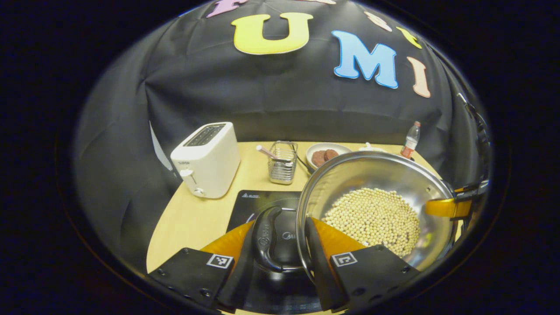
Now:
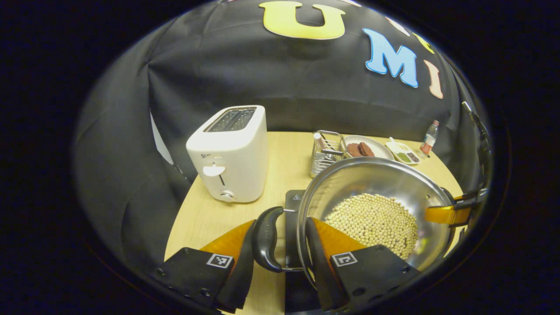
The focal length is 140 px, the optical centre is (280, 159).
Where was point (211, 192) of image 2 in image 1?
[190, 190]
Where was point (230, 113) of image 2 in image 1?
[207, 129]
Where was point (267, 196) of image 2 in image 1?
[233, 193]
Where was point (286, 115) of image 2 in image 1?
[260, 127]
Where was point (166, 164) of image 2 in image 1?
[164, 169]
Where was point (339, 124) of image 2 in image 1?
[311, 132]
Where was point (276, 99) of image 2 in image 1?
[249, 114]
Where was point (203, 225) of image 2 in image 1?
[184, 214]
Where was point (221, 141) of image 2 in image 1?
[191, 154]
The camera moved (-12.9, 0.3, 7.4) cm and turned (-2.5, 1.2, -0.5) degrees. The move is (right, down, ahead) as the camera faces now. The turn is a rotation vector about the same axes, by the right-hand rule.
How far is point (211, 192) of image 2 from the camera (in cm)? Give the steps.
In image 1: (190, 190)
Lens distortion: too large to triangulate
Depth by eye ≈ 29.1 cm
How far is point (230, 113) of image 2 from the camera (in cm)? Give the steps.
In image 1: (207, 129)
Lens distortion: too large to triangulate
Depth by eye ≈ 34.2 cm
